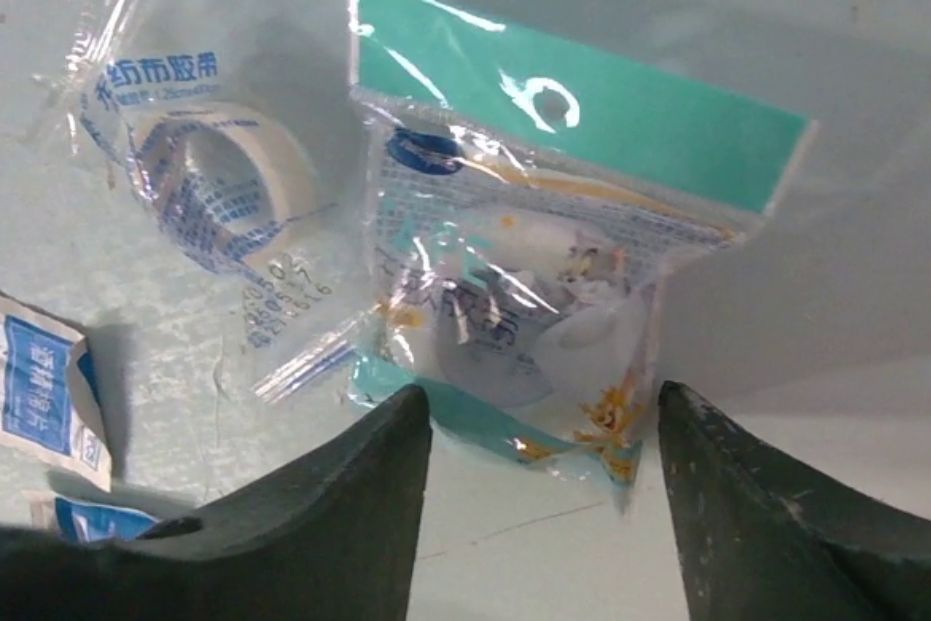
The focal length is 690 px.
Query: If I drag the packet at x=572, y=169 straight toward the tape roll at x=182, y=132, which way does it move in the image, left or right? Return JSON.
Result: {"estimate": "left"}
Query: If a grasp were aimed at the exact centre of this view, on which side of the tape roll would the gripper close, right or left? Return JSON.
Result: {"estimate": "right"}
